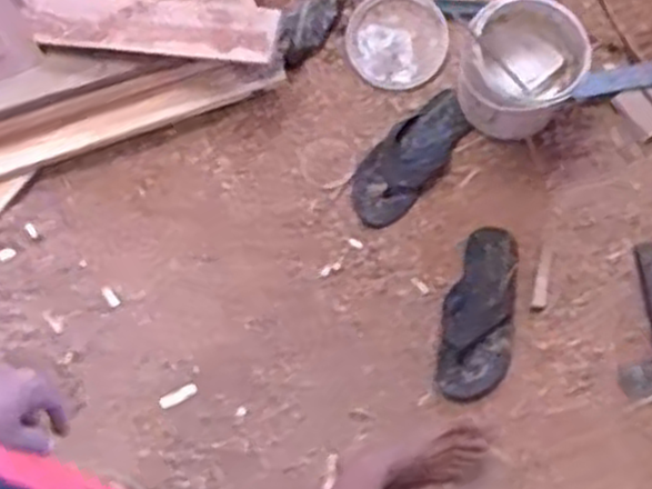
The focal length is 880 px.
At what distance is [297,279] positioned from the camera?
1.549m

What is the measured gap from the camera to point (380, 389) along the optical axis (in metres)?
1.490

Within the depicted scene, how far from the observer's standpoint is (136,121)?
1.586 metres

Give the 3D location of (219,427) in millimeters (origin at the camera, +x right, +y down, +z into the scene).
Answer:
(-173, 300, 1489)

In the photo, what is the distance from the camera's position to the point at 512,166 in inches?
62.03

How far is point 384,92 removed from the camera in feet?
5.388

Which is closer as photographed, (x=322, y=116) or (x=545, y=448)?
(x=545, y=448)

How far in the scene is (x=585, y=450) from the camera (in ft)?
4.738

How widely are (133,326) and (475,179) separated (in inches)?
25.80

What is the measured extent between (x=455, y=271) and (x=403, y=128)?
0.288 meters

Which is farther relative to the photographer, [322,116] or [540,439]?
[322,116]

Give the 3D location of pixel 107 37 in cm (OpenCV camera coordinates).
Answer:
(-37.3, -35.7, 151.6)

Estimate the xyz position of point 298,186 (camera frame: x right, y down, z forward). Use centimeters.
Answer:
(-4.8, -10.7, 159.7)

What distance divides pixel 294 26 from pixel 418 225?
454 millimetres

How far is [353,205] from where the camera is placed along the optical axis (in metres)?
1.579

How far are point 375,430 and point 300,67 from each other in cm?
67.9

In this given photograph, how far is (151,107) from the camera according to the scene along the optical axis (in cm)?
157.8

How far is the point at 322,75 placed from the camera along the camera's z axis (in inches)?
65.08

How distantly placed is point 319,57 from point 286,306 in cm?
48.1

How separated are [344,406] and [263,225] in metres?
0.348
